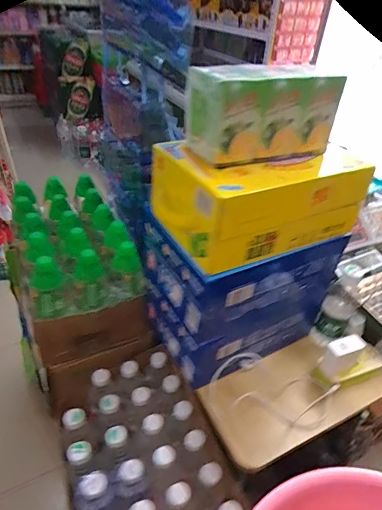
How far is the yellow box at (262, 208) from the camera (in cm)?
53.6
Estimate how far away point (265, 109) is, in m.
0.436
